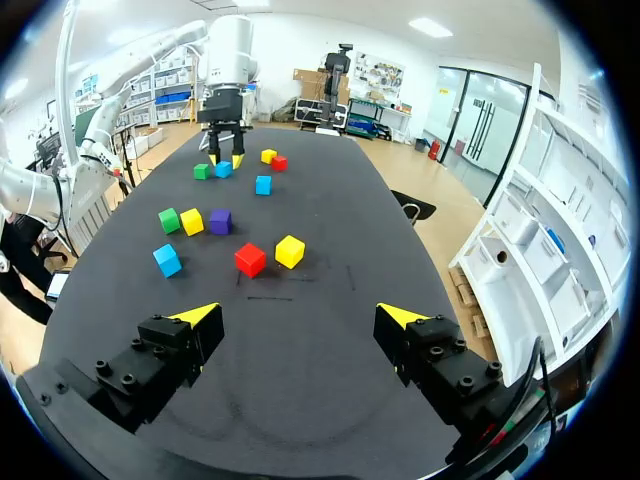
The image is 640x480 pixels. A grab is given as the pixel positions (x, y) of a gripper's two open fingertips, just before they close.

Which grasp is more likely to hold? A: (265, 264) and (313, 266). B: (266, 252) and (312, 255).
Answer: B

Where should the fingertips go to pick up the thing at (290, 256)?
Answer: [[269, 262], [309, 250]]

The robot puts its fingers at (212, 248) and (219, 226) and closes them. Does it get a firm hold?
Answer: No

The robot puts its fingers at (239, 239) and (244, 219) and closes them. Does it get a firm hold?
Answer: No

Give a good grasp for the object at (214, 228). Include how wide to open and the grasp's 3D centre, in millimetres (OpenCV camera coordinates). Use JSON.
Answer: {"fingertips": [[208, 225], [236, 227]], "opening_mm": 51, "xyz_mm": [-142, -11, 338]}

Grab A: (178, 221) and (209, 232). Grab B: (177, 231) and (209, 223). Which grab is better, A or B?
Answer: B

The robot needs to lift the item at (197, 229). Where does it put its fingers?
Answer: [[175, 236], [209, 218]]

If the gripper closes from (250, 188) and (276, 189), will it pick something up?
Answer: Yes

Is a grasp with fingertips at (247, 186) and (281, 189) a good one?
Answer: Yes

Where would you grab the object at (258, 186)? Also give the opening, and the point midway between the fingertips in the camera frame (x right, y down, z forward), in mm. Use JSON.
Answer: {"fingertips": [[252, 187], [275, 189]], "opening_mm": 52, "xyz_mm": [-92, -95, 442]}

